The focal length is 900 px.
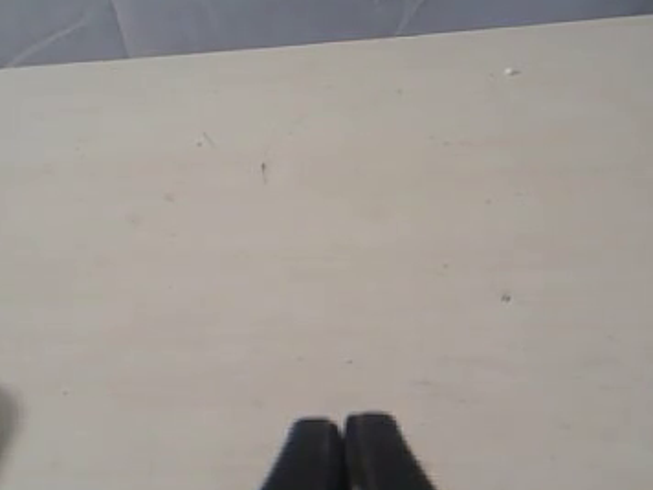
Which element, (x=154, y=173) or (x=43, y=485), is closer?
(x=43, y=485)

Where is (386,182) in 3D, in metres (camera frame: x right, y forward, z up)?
(0.034, 0.511, 0.035)

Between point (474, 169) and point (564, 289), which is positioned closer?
point (564, 289)

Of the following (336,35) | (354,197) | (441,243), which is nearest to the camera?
(441,243)

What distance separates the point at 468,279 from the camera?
430 mm

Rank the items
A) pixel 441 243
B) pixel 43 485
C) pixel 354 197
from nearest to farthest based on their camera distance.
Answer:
1. pixel 43 485
2. pixel 441 243
3. pixel 354 197

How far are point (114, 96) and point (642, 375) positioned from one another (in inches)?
16.64

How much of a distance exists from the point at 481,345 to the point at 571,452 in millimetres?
67

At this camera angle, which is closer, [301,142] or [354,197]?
[354,197]

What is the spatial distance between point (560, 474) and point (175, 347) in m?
0.177

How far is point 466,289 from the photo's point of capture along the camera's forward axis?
424 mm

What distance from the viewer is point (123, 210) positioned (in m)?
0.513

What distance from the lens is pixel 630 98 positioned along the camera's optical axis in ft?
1.858

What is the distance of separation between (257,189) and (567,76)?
0.756 ft

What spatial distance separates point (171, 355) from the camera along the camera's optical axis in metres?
0.407

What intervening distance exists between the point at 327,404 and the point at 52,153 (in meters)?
0.298

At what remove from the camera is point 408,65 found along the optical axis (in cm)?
63.9

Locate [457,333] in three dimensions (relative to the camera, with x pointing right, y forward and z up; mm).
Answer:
(58, 399, -39)

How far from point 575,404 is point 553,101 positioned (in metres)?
0.267

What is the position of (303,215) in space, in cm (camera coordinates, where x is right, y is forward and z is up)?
(-1.2, 49.1, 1.6)

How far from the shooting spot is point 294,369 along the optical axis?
39.0cm

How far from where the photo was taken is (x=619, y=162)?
0.504 m

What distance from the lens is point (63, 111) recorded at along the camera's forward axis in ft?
2.072
